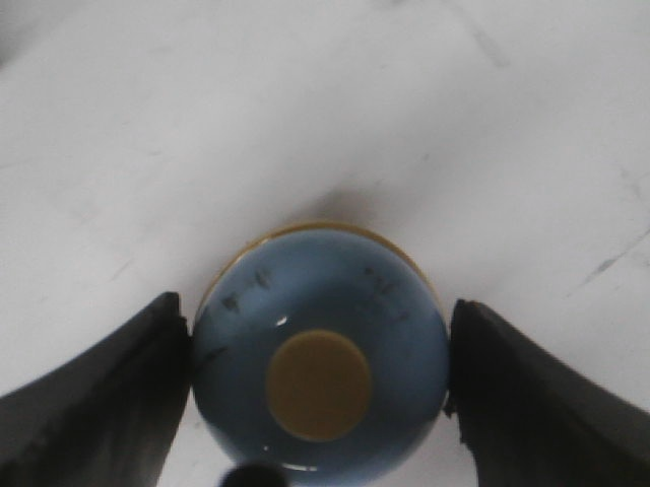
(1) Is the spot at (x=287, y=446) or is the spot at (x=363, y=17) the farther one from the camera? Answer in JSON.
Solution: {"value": "spot at (x=363, y=17)"}
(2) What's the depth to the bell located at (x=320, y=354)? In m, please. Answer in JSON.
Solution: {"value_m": 0.094}
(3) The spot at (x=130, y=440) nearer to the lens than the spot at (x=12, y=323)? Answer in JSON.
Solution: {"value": true}
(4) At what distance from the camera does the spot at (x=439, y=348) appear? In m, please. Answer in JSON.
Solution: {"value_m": 0.107}
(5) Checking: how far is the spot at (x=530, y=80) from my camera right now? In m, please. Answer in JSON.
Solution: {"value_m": 0.178}
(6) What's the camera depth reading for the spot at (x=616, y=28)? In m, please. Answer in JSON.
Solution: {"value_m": 0.180}
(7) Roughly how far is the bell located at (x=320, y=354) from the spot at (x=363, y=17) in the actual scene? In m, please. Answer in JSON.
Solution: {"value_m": 0.129}
